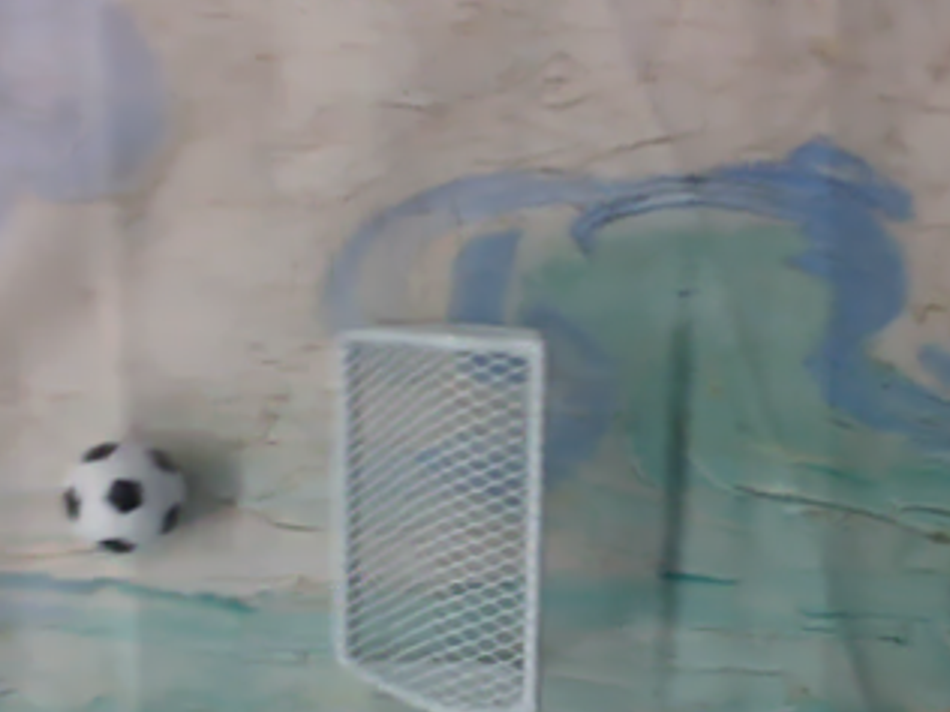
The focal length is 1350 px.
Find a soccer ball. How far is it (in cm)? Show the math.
Location: (127, 485)
Endpoints: (64, 497), (184, 497)
Size in pixels = 184 − 64 = 120 px
True size ≈ 3.4 cm
Depth = focal length × true size ÷ size in pixels = 1350 × 3.4 ÷ 120 = 38.2 cm
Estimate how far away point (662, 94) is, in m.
0.430
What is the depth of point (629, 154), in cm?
43.1
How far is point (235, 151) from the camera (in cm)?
41.9
